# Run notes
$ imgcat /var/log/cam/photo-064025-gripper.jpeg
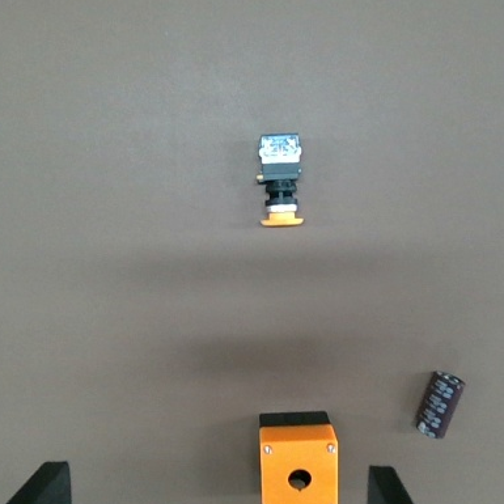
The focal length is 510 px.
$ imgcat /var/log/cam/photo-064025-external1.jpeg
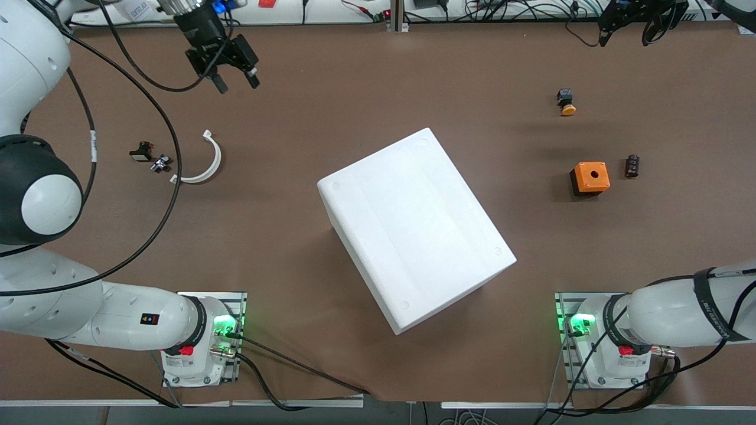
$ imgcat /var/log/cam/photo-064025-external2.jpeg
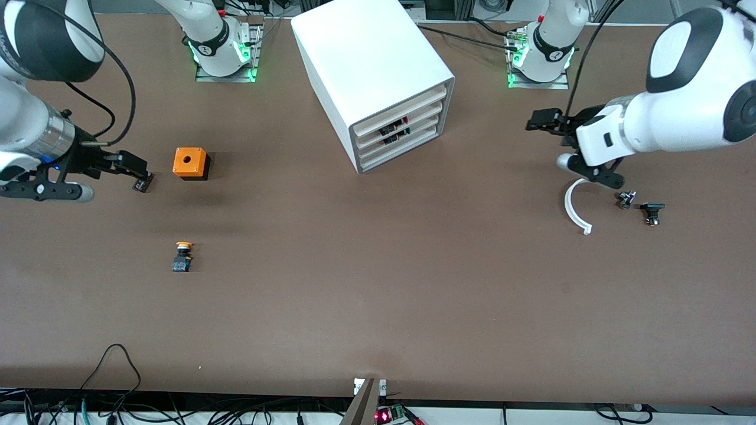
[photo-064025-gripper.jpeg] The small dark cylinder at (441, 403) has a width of 33 mm.
